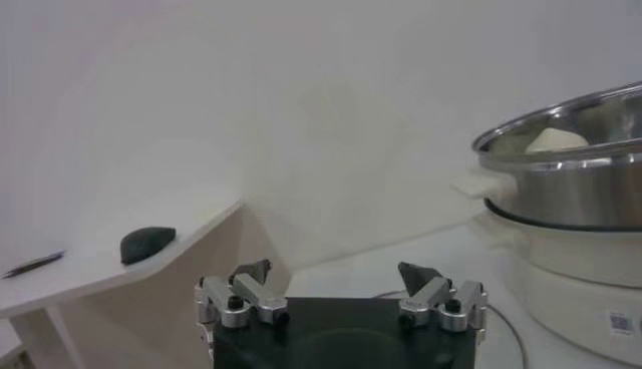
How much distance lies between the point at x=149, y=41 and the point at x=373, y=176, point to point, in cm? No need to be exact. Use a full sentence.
In the real scene, the point at x=149, y=41 and the point at x=373, y=176 are separated by 57 cm, point to point.
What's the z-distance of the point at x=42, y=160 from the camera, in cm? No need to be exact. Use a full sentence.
Relative to the camera, the point at x=42, y=160 sits at a depth of 83 cm.
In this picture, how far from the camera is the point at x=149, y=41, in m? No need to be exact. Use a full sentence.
The camera sees the point at x=149, y=41 at a depth of 0.72 m.
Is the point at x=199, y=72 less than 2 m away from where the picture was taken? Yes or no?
Yes.
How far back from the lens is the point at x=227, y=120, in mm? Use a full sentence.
The point at x=227, y=120 has a depth from the camera of 737 mm.
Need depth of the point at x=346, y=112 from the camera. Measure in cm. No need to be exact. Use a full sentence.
The distance from the camera to the point at x=346, y=112 is 70 cm.
